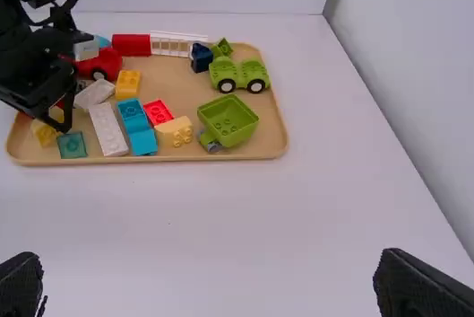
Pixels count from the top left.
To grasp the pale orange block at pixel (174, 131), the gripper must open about 1.9 inches.
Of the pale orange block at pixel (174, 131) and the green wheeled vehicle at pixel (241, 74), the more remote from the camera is the green wheeled vehicle.
